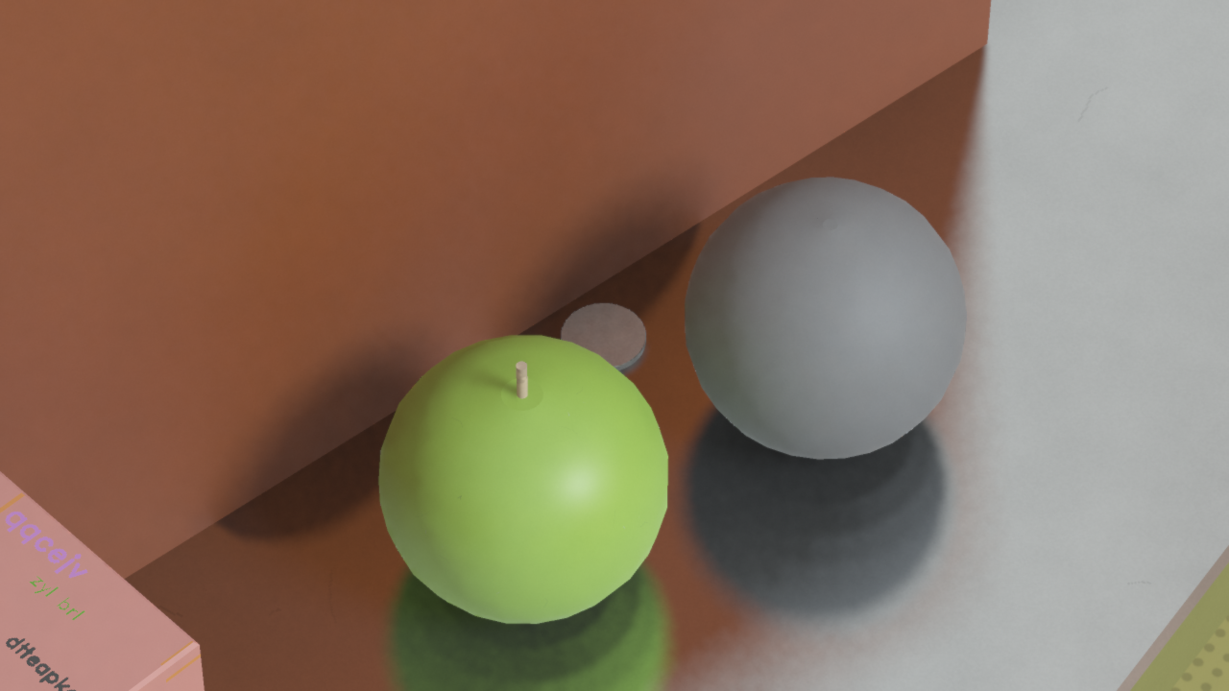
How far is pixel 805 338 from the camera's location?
1.127m

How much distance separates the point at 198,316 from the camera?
1105 millimetres

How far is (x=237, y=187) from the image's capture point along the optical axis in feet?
3.557

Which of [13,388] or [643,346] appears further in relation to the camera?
[643,346]

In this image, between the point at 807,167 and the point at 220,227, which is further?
the point at 807,167

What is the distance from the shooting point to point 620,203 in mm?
1193

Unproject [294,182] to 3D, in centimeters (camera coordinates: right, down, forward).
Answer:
(-7.2, -3.6, 109.7)

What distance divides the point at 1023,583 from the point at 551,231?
0.466 ft

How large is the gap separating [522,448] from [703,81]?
128 millimetres

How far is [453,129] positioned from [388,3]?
0.055m

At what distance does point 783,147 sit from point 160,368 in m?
0.195

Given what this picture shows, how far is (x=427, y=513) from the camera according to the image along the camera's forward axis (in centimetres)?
110.7

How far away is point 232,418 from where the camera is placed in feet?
3.738

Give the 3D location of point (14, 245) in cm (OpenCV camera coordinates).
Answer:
(-12.8, -2.1, 104.4)

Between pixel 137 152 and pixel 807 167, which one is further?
pixel 807 167

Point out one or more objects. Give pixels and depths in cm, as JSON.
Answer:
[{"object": "coin", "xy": [607, 333], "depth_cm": 119.7}]

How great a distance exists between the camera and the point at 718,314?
1138 mm

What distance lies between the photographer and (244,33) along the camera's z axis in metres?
1.051
